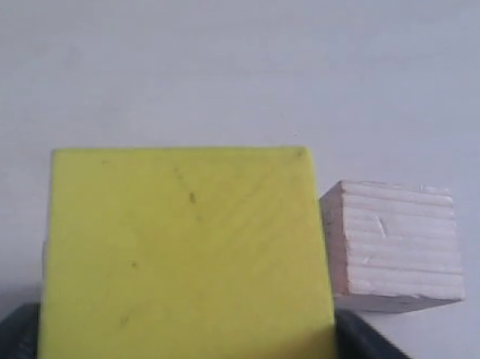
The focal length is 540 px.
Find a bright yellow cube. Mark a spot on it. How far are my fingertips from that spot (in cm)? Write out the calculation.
Where the fingertips would meet: pixel (194, 345), depth ≈ 12.0 cm
Bright yellow cube: pixel (183, 286), depth ≈ 10.0 cm
Forward = object depth - fingertip depth = 10.0 - 12.0 = -2.0 cm
Right of the fingertips ≈ -0.2 cm
Down from the fingertips ≈ -1.6 cm
Distance = √(forward² + right² + down²) = √((-2.0)² + (-0.2)² + (-1.6)²) = 2.6 cm
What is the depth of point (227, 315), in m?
0.10
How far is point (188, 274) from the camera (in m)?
0.10
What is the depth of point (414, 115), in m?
0.30
